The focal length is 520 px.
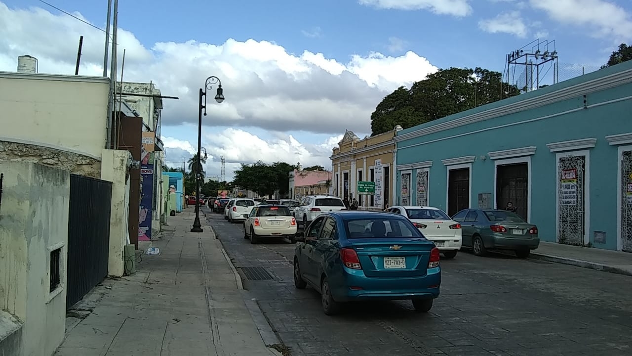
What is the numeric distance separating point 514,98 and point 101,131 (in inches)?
689

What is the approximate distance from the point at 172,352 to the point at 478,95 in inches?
1958

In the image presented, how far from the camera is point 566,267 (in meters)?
14.0

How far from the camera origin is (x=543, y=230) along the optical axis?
20.7 metres

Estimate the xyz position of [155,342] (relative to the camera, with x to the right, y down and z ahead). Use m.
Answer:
(-1.88, 1.93, 6.16)

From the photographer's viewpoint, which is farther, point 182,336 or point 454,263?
point 454,263

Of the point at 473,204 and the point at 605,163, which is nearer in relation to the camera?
the point at 605,163

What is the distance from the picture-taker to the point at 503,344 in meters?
6.36

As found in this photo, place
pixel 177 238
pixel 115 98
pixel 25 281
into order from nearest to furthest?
pixel 25 281 < pixel 115 98 < pixel 177 238

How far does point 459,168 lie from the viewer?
27.9 meters

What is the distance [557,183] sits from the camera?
1998 centimetres

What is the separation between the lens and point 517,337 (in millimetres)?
6664

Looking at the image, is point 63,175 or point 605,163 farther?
point 605,163

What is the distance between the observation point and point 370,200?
130ft

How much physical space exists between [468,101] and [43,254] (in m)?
48.5

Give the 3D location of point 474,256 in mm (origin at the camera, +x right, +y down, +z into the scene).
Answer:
(4974, 2452, 16406)

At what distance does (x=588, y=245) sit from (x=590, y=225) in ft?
2.29

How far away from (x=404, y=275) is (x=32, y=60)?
43.8 ft

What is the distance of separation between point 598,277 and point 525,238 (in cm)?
360

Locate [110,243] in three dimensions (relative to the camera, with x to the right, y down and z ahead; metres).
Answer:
(-3.93, 1.24, 10.02)

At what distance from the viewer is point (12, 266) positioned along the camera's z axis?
14.4 feet

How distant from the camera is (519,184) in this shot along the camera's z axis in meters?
23.0

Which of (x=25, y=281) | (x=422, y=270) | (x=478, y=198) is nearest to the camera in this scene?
(x=25, y=281)
